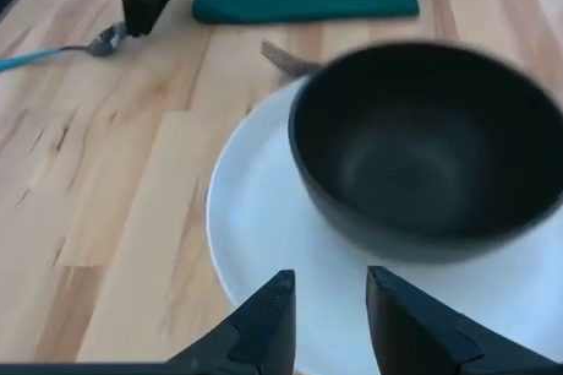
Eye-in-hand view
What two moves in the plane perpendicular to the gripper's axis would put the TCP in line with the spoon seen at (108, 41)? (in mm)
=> It's 189 millimetres to the left and 85 millimetres up.
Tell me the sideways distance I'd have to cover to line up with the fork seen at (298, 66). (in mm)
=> About 6 millimetres to the left.
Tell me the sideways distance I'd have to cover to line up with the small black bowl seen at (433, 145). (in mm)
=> About 87 millimetres to the right.
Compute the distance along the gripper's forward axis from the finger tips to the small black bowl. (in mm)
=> 178 millimetres or so.
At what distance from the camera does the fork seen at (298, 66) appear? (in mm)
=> 366 millimetres from the camera.
